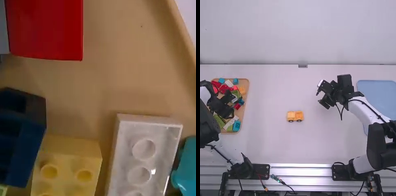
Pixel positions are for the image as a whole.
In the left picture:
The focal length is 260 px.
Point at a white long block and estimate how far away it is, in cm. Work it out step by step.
Pixel: (138, 186)
Edges: (107, 186), (164, 195)
Size in the image = sqrt((164 - 107)^2 + (195 - 186)^2) = 58 px
True size ≈ 3.3 cm
Depth = focal length * true size / size in the image = 260 * 3.3 / 58 = 14.8 cm
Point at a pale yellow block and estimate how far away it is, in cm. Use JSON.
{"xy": [65, 176], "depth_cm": 12.9}
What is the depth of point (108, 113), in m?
0.14
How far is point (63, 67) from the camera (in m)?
0.13
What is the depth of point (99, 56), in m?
0.13
